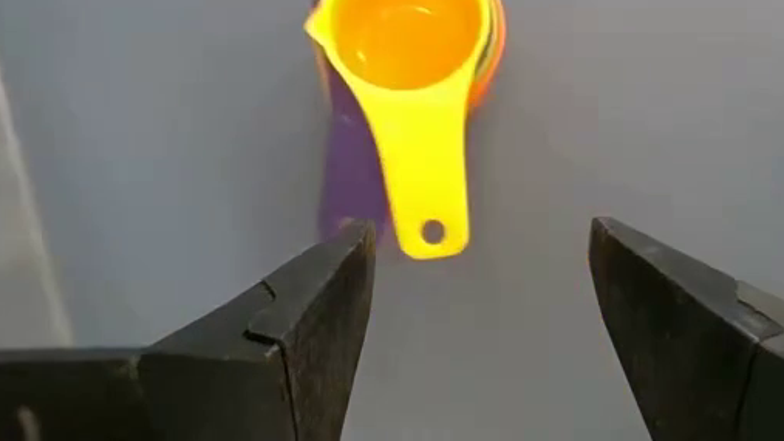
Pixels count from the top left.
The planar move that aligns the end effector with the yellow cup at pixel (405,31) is 3 centimeters left and 3 centimeters up.
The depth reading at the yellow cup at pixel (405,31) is 23 centimeters.
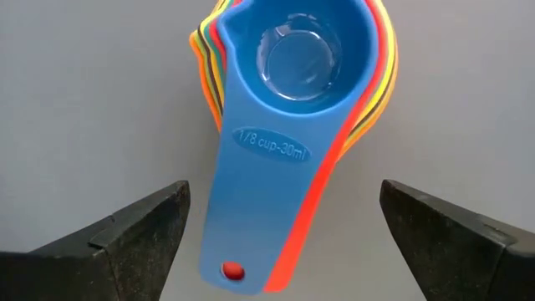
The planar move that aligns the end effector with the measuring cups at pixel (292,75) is 0 centimeters left and 5 centimeters up.
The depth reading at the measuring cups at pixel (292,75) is 11 centimeters.
